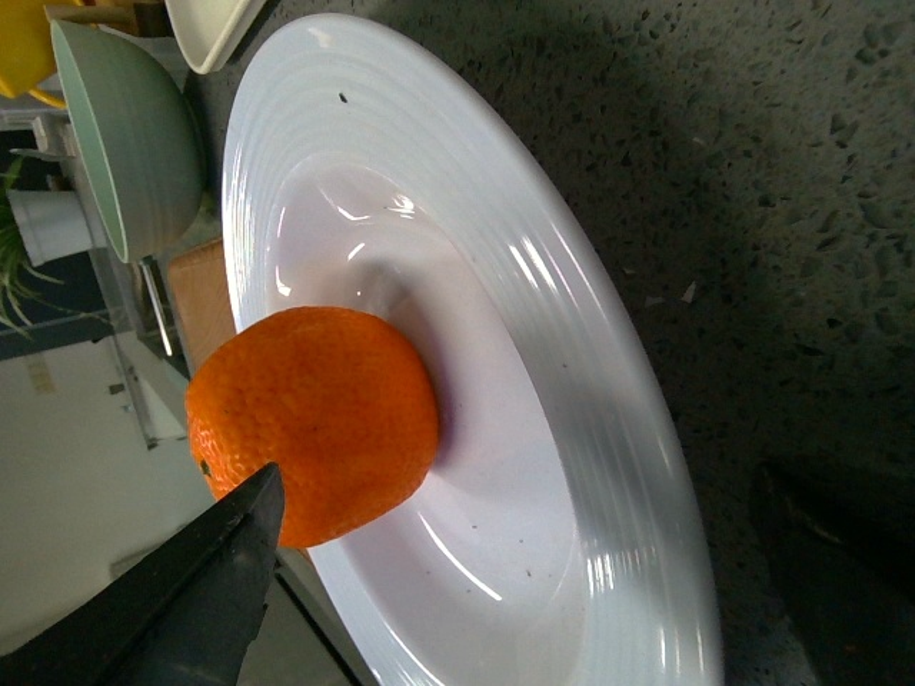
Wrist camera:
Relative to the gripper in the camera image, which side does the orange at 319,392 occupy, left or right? left
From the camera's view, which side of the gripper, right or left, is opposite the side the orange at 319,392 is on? right
